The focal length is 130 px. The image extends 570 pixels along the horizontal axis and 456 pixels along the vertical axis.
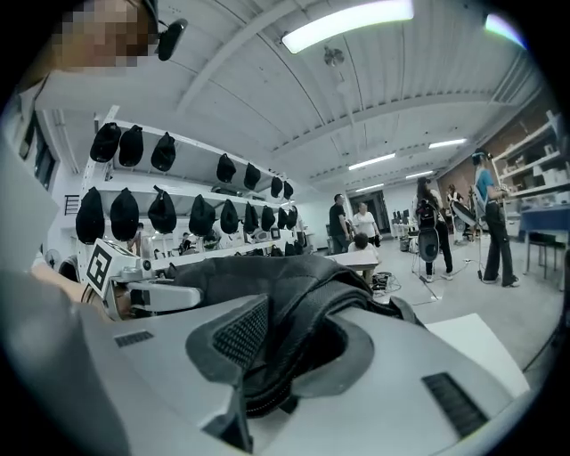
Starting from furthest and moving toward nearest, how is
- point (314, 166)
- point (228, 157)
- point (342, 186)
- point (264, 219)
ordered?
point (342, 186), point (314, 166), point (264, 219), point (228, 157)

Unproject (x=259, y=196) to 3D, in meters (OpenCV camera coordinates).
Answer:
(-0.305, -0.439, 1.698)

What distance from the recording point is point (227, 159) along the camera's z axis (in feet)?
3.17

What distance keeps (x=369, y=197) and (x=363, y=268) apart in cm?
487.9

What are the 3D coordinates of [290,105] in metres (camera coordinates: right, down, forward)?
(0.114, -1.838, 1.556)

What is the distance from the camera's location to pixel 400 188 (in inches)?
161.02

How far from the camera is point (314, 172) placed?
3.95 metres

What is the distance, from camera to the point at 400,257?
2.69 metres

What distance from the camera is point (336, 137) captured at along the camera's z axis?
93.58 inches

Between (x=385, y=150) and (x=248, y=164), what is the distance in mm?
3827

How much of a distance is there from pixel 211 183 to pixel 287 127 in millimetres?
1645

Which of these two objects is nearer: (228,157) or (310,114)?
(228,157)

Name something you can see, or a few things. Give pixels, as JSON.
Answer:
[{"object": "padded mesh strap", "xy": [299, 334]}]

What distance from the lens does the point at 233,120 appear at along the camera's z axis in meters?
1.66

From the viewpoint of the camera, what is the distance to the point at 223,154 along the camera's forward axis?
1009mm

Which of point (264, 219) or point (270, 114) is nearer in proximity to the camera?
point (264, 219)

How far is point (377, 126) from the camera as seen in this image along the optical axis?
6.525 ft

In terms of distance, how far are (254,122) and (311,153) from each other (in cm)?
159.5
